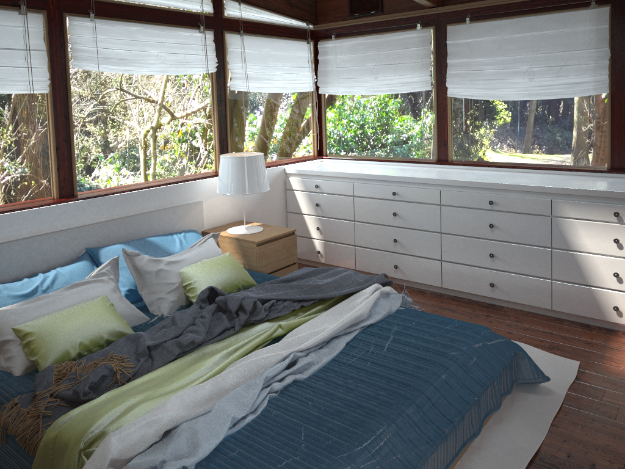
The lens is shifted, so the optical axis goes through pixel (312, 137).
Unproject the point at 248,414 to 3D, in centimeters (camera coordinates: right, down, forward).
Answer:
(-24, 105, 202)

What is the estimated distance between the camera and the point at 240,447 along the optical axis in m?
1.84

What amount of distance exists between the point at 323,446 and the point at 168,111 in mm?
2807

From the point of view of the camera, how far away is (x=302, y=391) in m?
2.18

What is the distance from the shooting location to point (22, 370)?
7.89 feet

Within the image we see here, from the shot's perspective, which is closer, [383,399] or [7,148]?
[383,399]

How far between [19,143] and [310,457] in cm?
251

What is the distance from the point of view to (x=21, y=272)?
3076mm

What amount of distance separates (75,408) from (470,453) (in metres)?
1.60

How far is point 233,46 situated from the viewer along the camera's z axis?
14.9ft

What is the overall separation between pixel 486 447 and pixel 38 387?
6.15ft

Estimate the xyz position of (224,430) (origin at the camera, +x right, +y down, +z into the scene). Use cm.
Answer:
(-30, 101, 184)

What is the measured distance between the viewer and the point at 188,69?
4.16 meters

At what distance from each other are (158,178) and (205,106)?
2.36ft

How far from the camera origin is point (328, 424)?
1959 mm

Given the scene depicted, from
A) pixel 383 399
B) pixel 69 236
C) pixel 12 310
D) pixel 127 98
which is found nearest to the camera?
pixel 383 399

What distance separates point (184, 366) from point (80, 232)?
1.45 m

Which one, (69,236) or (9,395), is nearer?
(9,395)

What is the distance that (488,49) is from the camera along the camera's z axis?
4.30 metres

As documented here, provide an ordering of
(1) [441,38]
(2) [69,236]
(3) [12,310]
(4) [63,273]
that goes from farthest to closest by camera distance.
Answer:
(1) [441,38] → (2) [69,236] → (4) [63,273] → (3) [12,310]

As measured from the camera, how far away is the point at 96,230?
3435 mm

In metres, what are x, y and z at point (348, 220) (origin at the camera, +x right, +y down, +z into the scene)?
(0.30, 0.70, 4.53)

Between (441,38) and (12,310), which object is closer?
(12,310)
